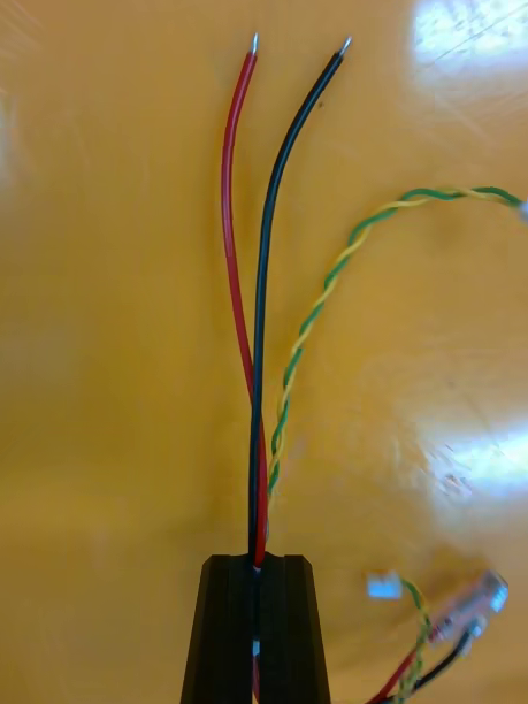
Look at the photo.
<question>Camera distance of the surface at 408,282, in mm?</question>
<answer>98</answer>
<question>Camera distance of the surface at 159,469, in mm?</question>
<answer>110</answer>
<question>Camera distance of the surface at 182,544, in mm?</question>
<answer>118</answer>
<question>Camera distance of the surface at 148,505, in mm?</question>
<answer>113</answer>
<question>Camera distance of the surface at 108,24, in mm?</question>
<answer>77</answer>
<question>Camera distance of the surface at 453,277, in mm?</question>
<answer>98</answer>
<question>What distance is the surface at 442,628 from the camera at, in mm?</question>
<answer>137</answer>
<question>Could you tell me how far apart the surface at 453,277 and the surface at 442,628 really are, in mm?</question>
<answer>108</answer>
